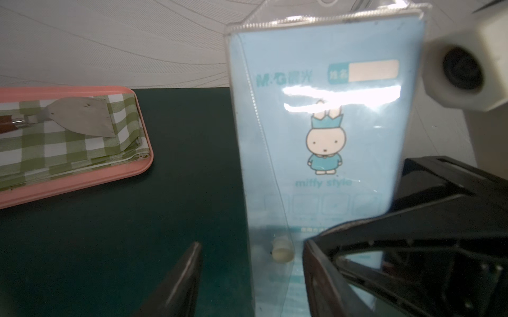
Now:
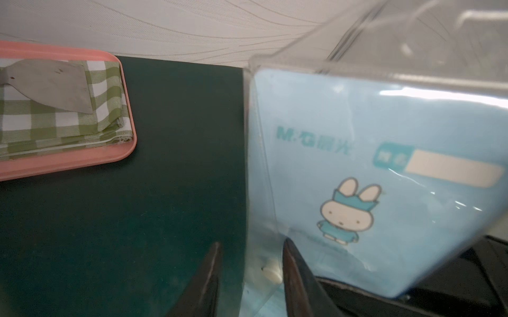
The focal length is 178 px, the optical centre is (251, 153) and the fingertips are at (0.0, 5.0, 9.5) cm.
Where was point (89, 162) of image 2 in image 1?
[115, 177]
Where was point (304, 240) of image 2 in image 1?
[303, 190]
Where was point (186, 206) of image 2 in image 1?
[201, 209]
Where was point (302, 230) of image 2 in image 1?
[298, 180]
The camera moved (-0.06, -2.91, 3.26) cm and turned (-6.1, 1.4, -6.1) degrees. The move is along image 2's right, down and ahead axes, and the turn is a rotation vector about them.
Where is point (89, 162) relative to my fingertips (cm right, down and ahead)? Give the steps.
In image 1: (115, 177)
Lens distortion: small
Corrected for the turn = (115, 177) rotated by (6.1, -1.4, 6.1) degrees = (108, 143)
Disparity in x = 108 - 89 = 19 px
Pixels from centre = 108 - 251 = -143 px
Depth = (focal length * move right - pixels from centre * move ahead) / disparity = (178 * (-0.06) - (-143) * 3.26) / 19 = (-10.68 - (-466.18)) / 19 = 455.5 / 19 = 24.0 cm
Right of the camera = (x - centre x) * depth / focal length = (89 - 251) * 24.0 / 178 = -21.8 cm
Down from the camera = (y - centre y) * depth / focal length = (162 - 153) * 24.0 / 178 = 1.2 cm
Offset = (right, down, depth) - fingertips = (-21.8, 1.2, 24.0) - (0.0, 5.0, 9.5) = (-21.8, -3.8, 14.5) cm
Would closing now pinch that exact spot? no
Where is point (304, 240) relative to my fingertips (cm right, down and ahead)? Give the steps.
In image 1: (303, 190)
Lens distortion: small
Corrected for the turn = (303, 190) rotated by (6.1, -1.4, 6.1) degrees = (294, 175)
Disparity in y = 175 - 240 = -65 px
Pixels from centre = 175 - 153 = 22 px
Depth = (focal length * move down - pixels from centre * move ahead) / disparity = (178 * (-2.91) - 22 * 3.26) / (-65) = (-517.98 - 71.72) / (-65) = -589.7 / (-65) = 9.1 cm
Right of the camera ~ 2.7 cm
Down from the camera ~ 4.2 cm
Offset = (right, down, depth) - fingertips = (2.7, 4.2, 9.1) - (0.0, 5.0, 9.5) = (2.7, -0.8, -0.4) cm
Would closing now pinch that exact spot? maybe
